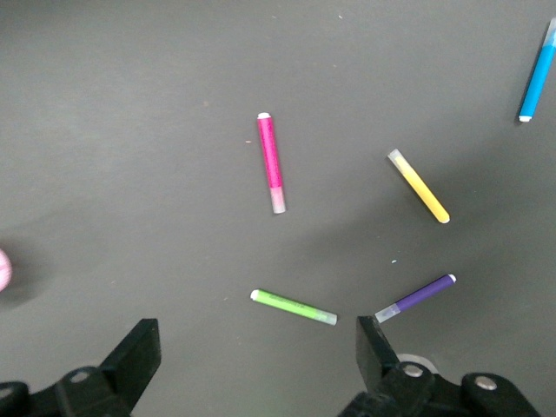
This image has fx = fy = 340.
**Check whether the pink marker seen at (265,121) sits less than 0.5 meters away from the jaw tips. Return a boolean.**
true

